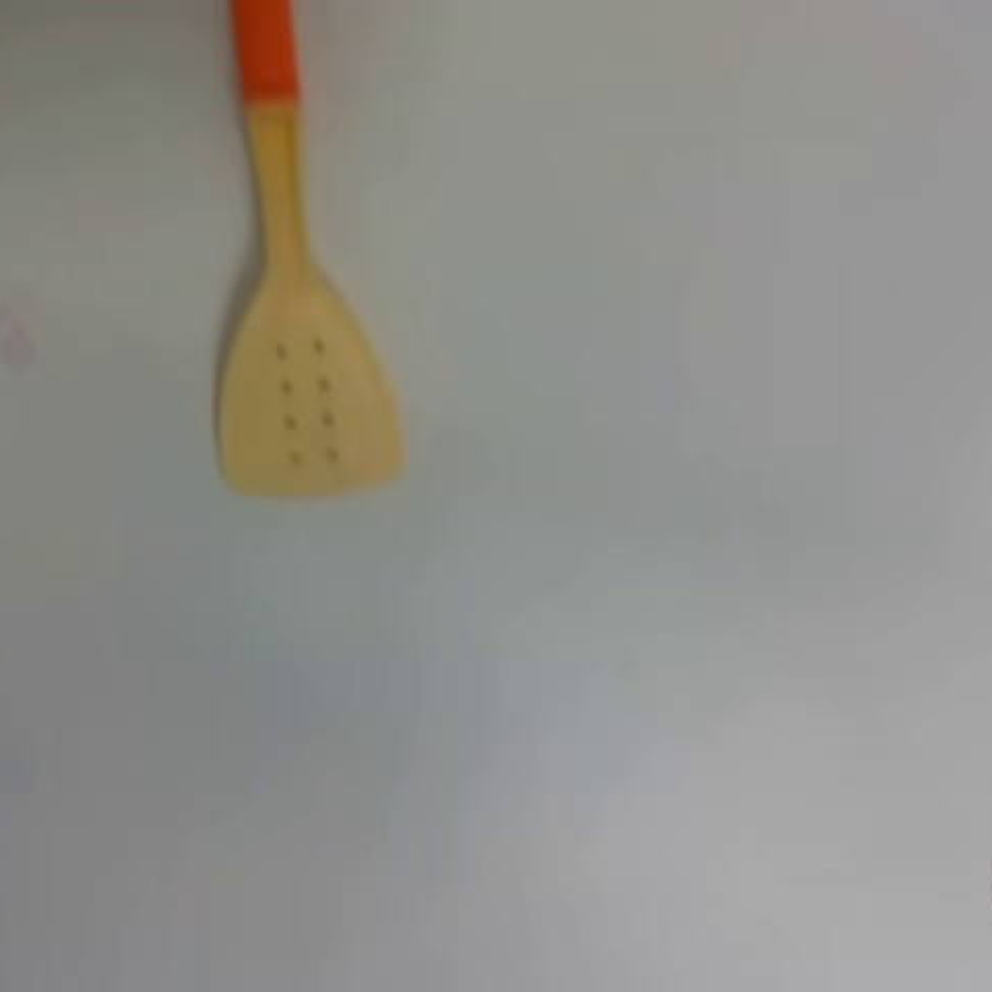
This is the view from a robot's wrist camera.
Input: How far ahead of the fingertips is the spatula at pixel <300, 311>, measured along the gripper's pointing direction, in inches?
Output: 8.7 in or so.
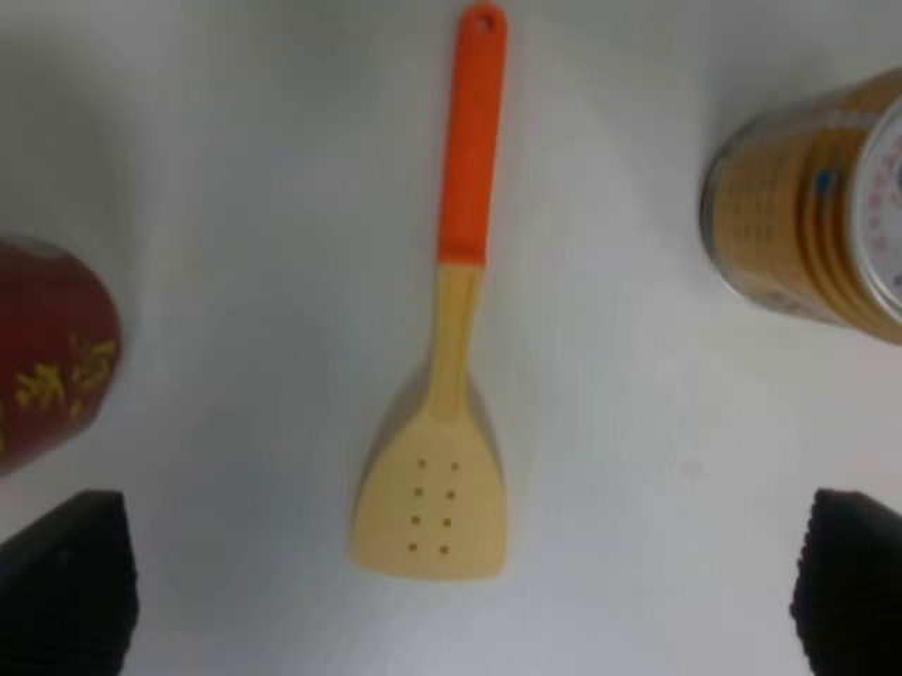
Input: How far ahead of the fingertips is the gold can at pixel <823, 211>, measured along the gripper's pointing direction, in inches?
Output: 2.9 in or so.
